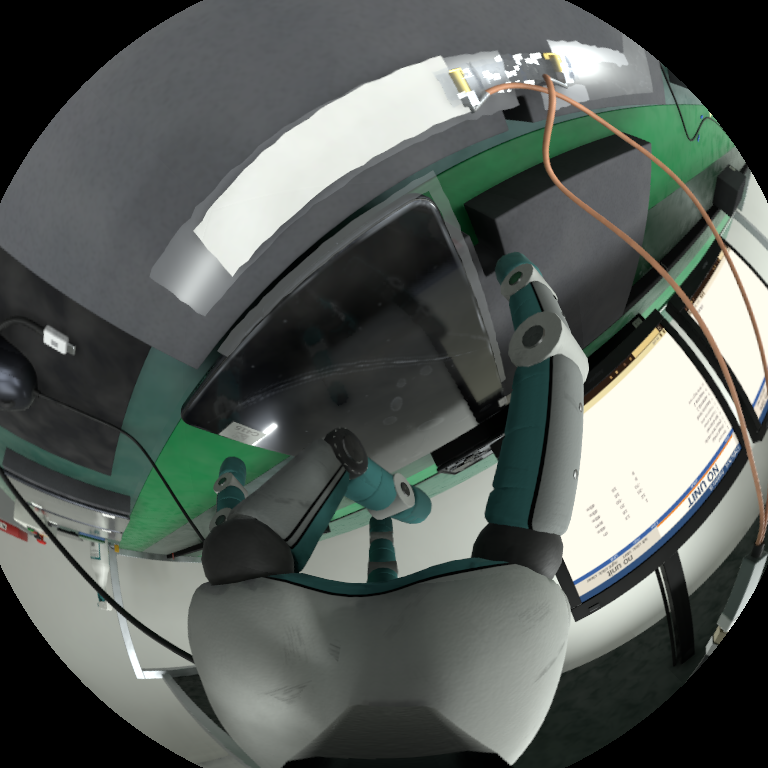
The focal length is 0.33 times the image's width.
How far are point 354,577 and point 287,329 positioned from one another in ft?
8.109

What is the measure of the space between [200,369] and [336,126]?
14.8 cm

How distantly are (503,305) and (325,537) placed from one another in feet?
3.817

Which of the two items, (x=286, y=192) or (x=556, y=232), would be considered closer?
(x=286, y=192)

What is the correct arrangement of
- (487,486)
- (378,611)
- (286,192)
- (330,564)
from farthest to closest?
(330,564) > (487,486) > (286,192) > (378,611)

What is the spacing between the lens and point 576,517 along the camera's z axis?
0.206 meters

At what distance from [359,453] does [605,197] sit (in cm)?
20.2

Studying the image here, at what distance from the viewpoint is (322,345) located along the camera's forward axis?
11.0 cm

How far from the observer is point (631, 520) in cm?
16.3

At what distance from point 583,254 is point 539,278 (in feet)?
0.362

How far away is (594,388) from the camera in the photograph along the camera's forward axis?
0.805 ft

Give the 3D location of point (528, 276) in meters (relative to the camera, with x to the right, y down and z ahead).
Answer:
(0.048, -0.036, 0.071)

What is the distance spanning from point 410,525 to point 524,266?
6.821 ft

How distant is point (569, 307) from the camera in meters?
0.165

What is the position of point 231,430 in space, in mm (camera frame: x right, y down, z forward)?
(-91, 28, 132)

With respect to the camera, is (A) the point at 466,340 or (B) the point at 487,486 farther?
(B) the point at 487,486

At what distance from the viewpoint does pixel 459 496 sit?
1.700m

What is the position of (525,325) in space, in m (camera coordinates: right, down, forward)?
(0.039, -0.016, 0.061)

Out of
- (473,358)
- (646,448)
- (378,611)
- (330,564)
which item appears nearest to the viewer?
(378,611)

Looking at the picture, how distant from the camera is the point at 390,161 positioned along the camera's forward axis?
0.063 metres

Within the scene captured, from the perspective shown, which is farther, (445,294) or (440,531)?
(440,531)

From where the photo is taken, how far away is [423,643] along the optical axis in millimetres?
19

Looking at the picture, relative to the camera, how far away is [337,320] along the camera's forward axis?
0.335 feet
